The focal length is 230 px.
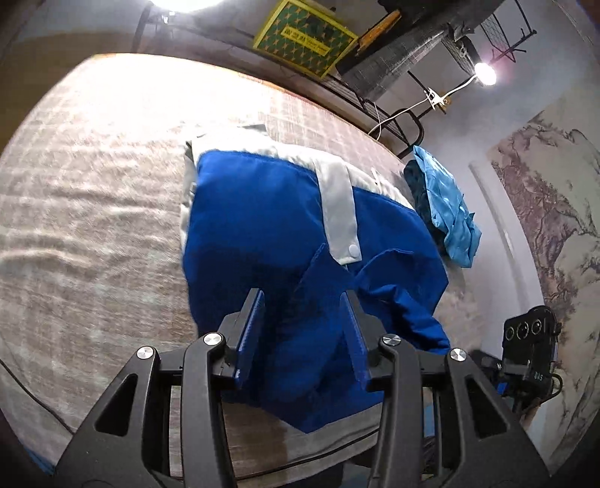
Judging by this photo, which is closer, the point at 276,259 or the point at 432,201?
the point at 276,259

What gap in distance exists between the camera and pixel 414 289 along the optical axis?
26.4 cm

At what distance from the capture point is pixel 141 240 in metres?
0.18

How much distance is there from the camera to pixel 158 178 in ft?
0.68

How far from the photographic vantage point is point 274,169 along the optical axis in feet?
0.61

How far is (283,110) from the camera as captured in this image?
0.38 metres

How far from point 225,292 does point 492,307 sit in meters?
1.33

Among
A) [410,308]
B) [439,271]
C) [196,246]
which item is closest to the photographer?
[196,246]

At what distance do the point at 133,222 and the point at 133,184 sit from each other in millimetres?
45

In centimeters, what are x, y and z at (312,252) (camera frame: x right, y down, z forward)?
(0.9, 1.1, 18.0)

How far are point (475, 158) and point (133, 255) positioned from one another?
1600 mm

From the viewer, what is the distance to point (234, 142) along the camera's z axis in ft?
0.59

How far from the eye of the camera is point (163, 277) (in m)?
0.18

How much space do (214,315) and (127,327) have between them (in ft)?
0.29

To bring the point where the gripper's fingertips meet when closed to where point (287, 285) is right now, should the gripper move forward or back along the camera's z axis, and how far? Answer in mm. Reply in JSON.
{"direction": "forward", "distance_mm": 36}

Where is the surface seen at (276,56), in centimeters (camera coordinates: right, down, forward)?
(-9.4, -69.8, 69.1)

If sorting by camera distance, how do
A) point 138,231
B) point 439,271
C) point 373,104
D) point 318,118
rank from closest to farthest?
point 138,231 → point 439,271 → point 318,118 → point 373,104

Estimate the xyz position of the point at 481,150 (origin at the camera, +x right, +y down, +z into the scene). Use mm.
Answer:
(1110, -538, 1025)

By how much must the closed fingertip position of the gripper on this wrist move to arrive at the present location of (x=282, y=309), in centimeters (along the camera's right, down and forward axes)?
(-1.4, 1.8, 3.5)

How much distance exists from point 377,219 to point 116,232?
0.29 m

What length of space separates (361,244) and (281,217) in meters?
0.11

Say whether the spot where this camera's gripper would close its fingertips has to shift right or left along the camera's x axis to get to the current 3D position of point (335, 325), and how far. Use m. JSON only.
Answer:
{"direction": "right", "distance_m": 0.028}

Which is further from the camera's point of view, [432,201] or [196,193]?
[432,201]

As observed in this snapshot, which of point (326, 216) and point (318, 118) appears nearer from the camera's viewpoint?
point (326, 216)

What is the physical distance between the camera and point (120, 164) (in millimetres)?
187

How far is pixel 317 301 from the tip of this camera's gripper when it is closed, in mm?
49

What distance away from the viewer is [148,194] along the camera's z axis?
0.20 metres
